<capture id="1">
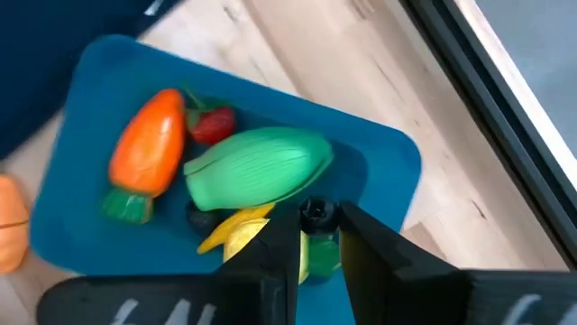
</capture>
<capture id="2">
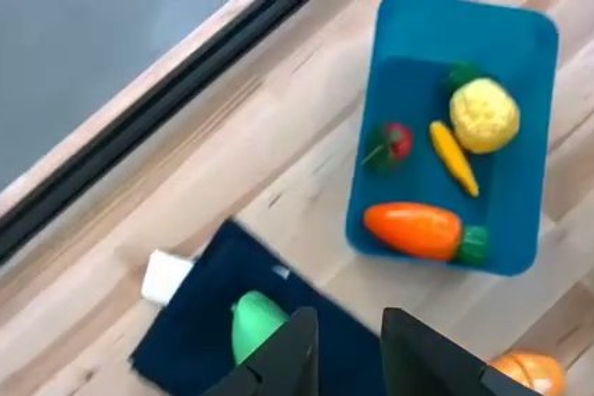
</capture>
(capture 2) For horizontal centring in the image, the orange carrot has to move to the left.
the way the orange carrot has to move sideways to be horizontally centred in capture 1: right.
